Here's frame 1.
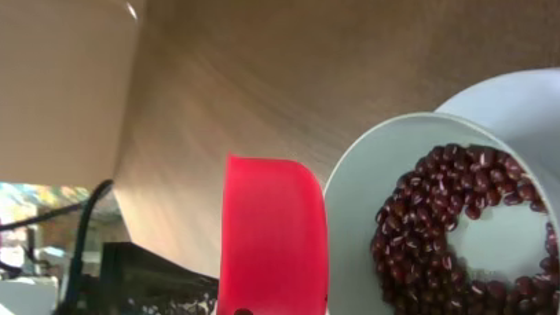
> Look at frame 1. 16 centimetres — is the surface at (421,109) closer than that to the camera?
No
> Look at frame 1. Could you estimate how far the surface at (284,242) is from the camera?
11.0 centimetres from the camera.
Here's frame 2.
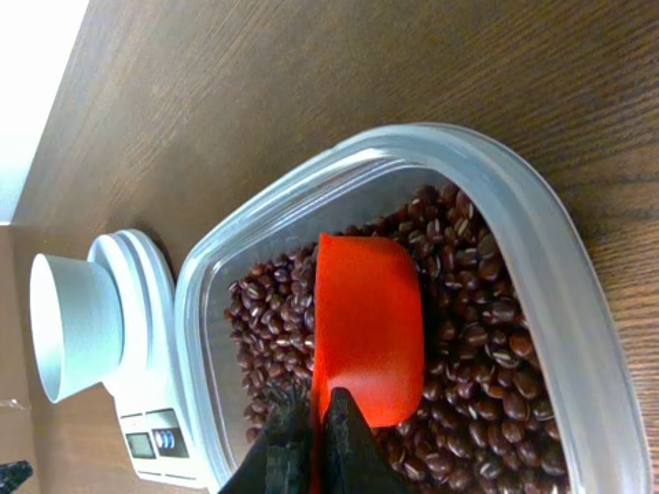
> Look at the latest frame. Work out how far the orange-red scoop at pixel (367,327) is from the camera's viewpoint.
Its depth is about 11.7 centimetres.
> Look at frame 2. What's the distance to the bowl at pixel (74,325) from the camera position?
32.0 centimetres from the camera.
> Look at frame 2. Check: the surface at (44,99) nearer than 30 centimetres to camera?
No
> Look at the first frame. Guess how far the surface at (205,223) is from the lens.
Somewhere near 55.2 centimetres.
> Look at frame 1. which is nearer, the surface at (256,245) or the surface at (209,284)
It's the surface at (256,245).
